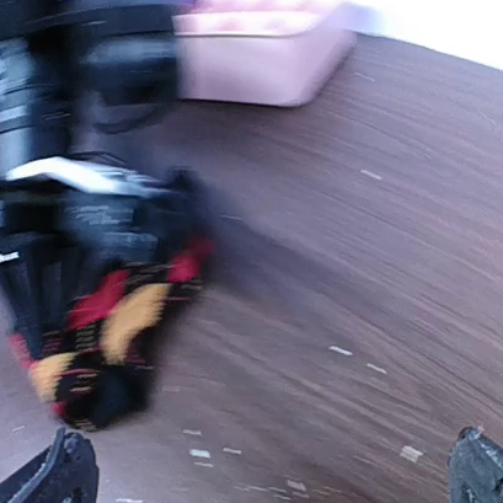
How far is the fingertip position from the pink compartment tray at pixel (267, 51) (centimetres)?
34.1 cm

